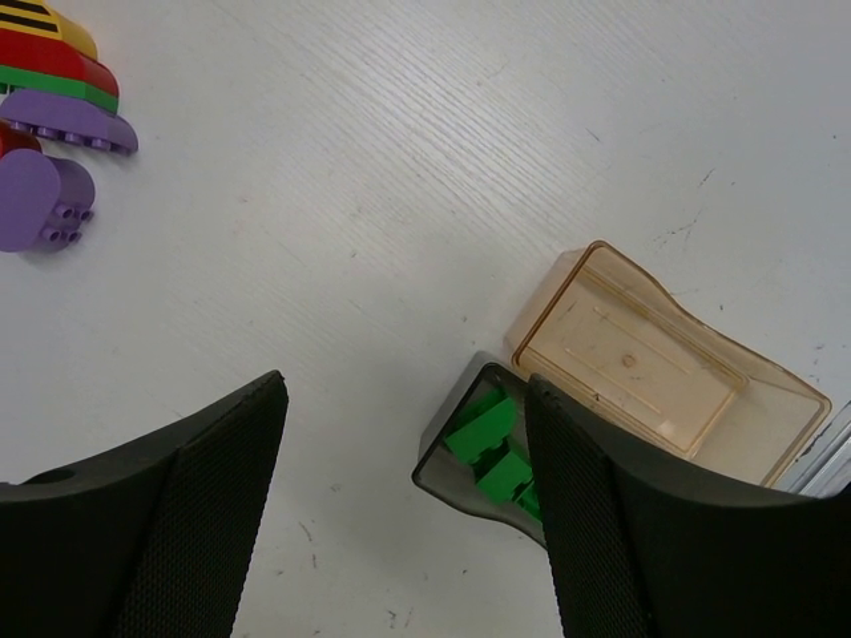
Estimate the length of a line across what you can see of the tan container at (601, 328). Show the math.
Physical size ≈ 16.8 cm
Opposite edges: (537, 291), (786, 464)
Size in pixels = √((786 - 537)² + (464 - 291)²) = 303 px
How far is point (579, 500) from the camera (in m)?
0.097
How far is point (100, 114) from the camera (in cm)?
29.3
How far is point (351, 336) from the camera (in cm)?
34.0
